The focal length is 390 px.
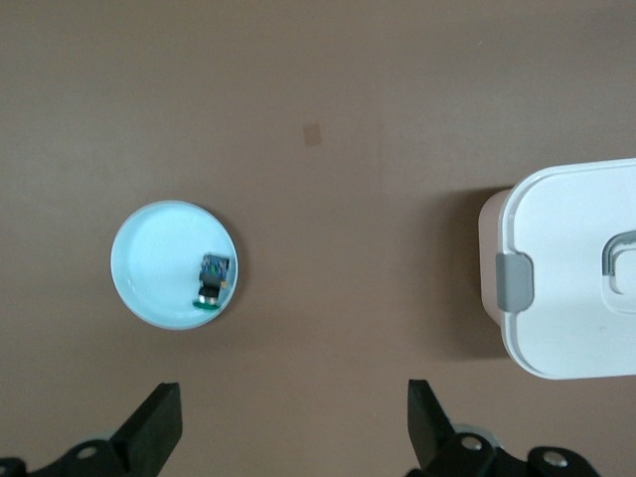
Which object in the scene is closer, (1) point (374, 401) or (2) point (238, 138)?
(2) point (238, 138)

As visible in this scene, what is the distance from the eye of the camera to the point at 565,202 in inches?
15.82

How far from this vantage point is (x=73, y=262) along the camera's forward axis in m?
0.577

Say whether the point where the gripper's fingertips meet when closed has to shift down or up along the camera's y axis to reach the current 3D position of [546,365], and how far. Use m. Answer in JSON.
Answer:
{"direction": "down", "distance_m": 0.073}

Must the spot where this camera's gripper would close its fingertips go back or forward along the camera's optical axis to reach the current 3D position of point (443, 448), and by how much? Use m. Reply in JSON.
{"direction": "back", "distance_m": 0.060}

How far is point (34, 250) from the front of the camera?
22.68 inches

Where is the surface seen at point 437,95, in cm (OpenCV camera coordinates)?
(16.5, -20.8, 54.2)

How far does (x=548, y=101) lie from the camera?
54.0cm

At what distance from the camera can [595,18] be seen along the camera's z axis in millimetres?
527

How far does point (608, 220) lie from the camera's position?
40.4 centimetres

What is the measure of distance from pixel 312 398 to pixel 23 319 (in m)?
0.462

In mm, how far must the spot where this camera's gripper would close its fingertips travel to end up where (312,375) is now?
448

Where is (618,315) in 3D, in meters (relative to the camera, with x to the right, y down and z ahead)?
(0.323, 0.079, 0.414)

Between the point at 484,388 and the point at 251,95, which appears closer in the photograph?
the point at 251,95

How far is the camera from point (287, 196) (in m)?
0.561

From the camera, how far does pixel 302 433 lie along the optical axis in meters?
0.601

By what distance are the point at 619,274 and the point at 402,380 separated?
1.042 feet

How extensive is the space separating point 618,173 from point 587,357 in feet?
0.655

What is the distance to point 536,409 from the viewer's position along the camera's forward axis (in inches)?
23.24

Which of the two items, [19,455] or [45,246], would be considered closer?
[45,246]

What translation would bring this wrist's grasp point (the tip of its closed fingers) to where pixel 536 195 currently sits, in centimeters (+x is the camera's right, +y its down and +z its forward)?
(23.6, -11.2, 23.8)

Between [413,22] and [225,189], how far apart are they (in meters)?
0.354

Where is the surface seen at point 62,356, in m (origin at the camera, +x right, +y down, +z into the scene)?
(-0.403, 0.176, 0.593)

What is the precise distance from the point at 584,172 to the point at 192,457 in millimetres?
669

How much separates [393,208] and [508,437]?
15.87 inches
